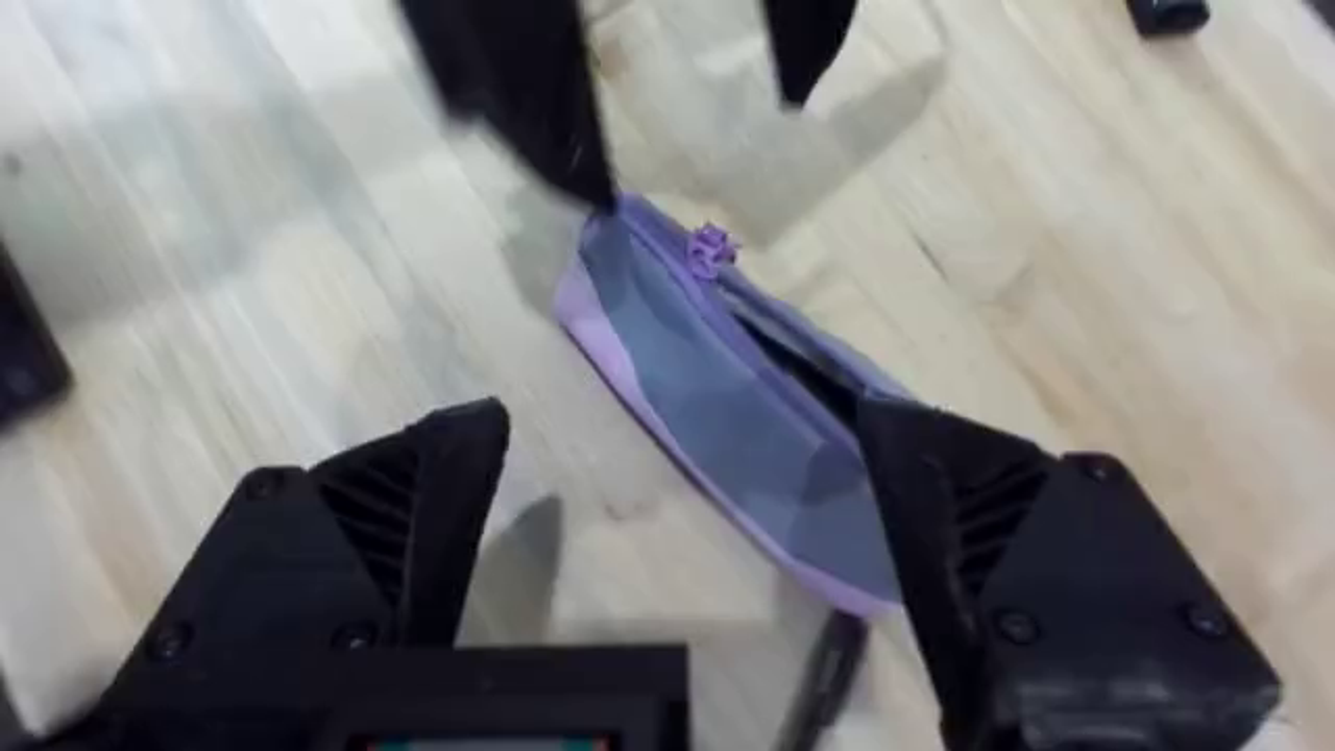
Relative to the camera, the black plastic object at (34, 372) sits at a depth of 13 inches.
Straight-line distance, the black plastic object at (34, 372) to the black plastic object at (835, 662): 15 inches.
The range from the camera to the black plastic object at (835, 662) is 13 inches.
